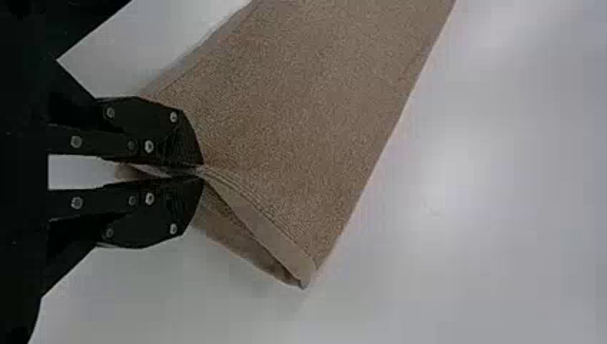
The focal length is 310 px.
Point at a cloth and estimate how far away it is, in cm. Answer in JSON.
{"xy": [291, 88], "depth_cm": 24.7}
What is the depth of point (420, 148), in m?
0.307
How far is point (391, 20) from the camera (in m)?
0.310
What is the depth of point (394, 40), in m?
0.306
